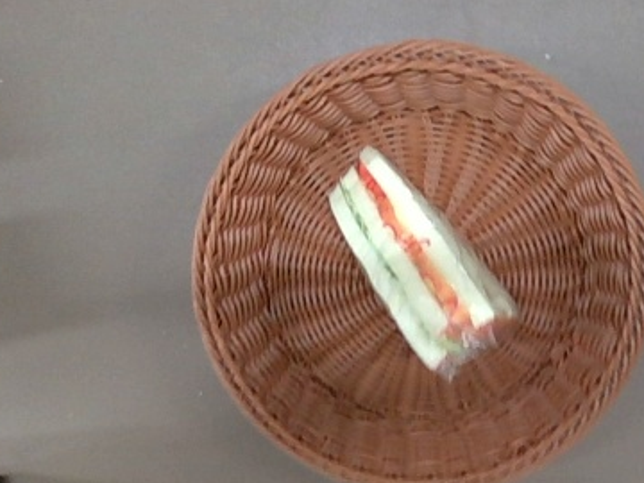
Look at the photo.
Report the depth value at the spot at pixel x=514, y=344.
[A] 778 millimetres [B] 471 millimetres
B
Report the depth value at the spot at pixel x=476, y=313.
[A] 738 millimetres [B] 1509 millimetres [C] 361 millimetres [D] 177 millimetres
C
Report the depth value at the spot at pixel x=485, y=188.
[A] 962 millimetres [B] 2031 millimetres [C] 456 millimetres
C
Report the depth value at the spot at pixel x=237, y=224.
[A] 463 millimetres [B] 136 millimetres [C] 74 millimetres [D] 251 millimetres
A
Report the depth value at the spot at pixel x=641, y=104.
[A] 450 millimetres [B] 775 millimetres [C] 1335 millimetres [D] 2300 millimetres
A
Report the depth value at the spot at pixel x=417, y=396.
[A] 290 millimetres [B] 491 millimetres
B
